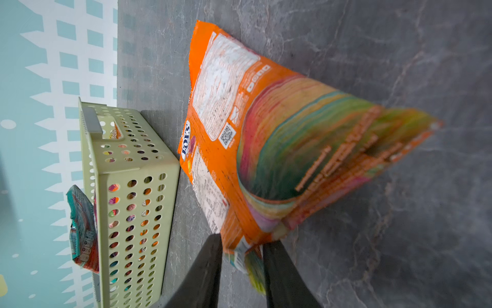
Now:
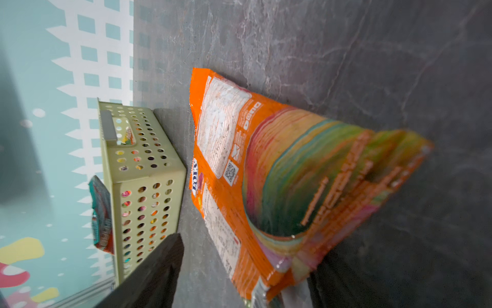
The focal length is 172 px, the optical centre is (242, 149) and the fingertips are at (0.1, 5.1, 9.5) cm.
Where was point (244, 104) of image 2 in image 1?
[251, 65]
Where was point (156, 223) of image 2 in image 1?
[147, 227]
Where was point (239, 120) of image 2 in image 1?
[243, 81]
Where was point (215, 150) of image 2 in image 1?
[213, 112]
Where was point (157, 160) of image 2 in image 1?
[147, 153]
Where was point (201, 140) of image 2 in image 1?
[199, 102]
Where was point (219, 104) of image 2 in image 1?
[223, 63]
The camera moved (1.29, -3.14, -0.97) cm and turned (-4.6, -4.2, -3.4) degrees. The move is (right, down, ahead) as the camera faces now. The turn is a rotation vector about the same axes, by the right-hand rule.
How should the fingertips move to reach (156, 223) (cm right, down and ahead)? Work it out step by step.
In image 1: (147, 227)
Lens distortion: small
Corrected for the turn = (147, 227) rotated by (4.6, 4.2, 3.4) degrees = (162, 203)
Parallax in y = 203 - 223 = -20 px
Pixels from centre = 203 - 149 = 54 px
Depth = (focal length * move down - pixels from centre * move ahead) / parallax = (172 * (-3.14) - 54 * (-0.97)) / (-20) = (-540.08 - (-52.38)) / (-20) = -487.7 / (-20) = 24.4 cm
Right of the camera: about -12.2 cm
Down from the camera: about 9.8 cm
From the fingertips = (right, down, depth) - fingertips = (-12.2, 9.8, 24.4) - (0.1, 5.1, 9.5) = (-12.3, 4.7, 14.9) cm
Between the fingers? no
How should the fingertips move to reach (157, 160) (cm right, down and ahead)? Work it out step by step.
In image 1: (147, 153)
Lens distortion: small
Corrected for the turn = (147, 153) rotated by (4.6, 4.2, 3.4) degrees = (163, 134)
Parallax in y = 134 - 160 = -26 px
Pixels from centre = 134 - 149 = -15 px
Depth = (focal length * move down - pixels from centre * move ahead) / parallax = (172 * (-3.14) - (-15) * (-0.97)) / (-26) = (-540.08 - 14.55) / (-26) = -554.63 / (-26) = 21.3 cm
Right of the camera: about -10.5 cm
Down from the camera: about 1.2 cm
From the fingertips = (right, down, depth) - fingertips = (-10.5, 1.2, 21.3) - (0.1, 5.1, 9.5) = (-10.6, -3.9, 11.8) cm
Between the fingers? no
